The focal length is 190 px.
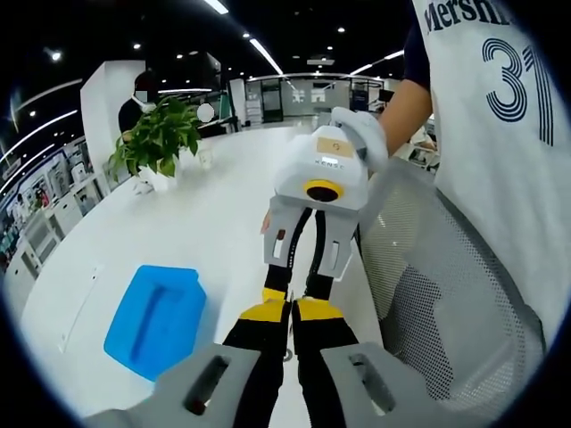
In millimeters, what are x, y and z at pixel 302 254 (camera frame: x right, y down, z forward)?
(24, 67, 316)

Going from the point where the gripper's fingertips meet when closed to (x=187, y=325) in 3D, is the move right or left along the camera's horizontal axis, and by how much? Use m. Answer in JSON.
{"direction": "left", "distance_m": 0.131}

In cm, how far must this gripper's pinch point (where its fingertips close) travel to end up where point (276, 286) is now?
4.5

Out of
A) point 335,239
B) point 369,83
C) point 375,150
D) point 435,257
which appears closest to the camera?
point 375,150

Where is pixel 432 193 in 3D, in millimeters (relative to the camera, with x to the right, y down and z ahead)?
(211, -31, 218)

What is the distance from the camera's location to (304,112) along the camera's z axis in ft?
18.08

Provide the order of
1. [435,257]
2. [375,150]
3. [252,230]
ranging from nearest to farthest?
1. [375,150]
2. [435,257]
3. [252,230]

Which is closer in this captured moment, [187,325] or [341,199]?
[341,199]

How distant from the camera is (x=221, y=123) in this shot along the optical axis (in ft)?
5.14

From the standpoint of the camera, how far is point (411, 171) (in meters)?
0.26

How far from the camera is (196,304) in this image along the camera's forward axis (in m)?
0.22

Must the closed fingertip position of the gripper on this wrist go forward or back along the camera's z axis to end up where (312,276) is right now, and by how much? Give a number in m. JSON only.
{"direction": "forward", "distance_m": 0.044}

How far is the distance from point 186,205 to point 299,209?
44.8cm

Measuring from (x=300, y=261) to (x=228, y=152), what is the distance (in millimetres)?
870

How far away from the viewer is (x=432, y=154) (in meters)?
1.54

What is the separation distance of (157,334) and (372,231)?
404 millimetres

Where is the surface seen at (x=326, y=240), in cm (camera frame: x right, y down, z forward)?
(3.5, 2.3, 16.8)

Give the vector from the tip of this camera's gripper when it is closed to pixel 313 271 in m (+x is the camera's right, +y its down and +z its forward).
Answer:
(0.018, -0.008, 0.045)

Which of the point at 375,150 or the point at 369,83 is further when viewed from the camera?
the point at 369,83

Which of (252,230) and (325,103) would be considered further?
(325,103)

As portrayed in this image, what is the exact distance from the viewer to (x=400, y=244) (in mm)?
262

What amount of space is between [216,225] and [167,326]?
25.1 cm

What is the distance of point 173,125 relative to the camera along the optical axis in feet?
1.60

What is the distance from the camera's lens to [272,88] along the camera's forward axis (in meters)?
5.15

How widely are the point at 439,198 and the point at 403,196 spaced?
7.3 cm

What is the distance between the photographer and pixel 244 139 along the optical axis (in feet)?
4.10

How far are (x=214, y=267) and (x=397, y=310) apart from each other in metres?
0.30
